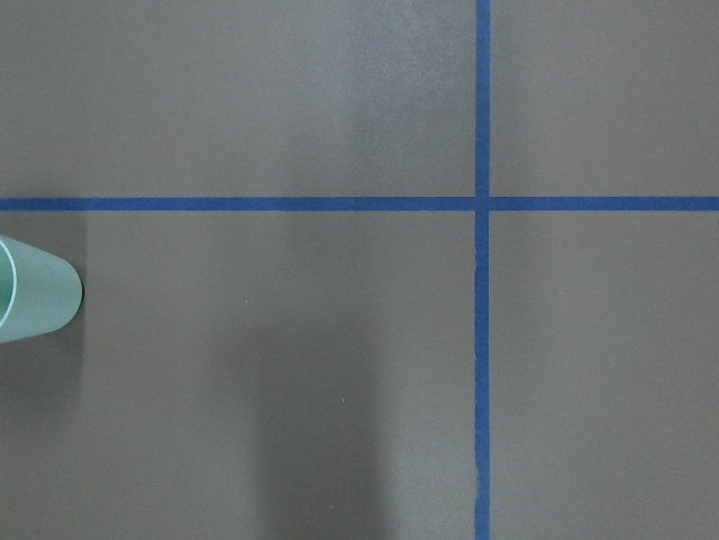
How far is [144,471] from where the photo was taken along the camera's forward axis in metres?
0.38

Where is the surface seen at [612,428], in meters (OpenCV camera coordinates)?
(0.173, 0.109, 0.354)

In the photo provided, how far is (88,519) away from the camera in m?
0.38

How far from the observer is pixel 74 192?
15.66 inches

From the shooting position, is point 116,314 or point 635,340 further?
point 116,314

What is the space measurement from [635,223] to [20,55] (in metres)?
0.48

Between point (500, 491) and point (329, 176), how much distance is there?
0.25m

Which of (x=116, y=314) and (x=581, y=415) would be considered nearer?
(x=581, y=415)

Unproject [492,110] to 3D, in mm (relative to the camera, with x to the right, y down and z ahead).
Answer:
(96, -114, 375)

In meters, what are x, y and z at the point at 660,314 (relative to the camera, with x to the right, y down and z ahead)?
(0.207, 0.032, 0.357)

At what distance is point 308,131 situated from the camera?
0.39 meters

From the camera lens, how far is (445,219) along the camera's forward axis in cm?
37.3

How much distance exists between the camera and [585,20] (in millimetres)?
373

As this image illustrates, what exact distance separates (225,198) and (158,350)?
12.3cm

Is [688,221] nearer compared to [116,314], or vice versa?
[688,221]

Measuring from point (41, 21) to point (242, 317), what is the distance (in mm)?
288

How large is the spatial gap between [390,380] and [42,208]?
0.30m

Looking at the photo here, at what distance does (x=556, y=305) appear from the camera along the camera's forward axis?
0.36 meters

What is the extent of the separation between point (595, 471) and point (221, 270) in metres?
0.30

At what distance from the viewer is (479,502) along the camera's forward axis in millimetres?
358

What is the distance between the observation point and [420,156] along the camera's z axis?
37.7cm
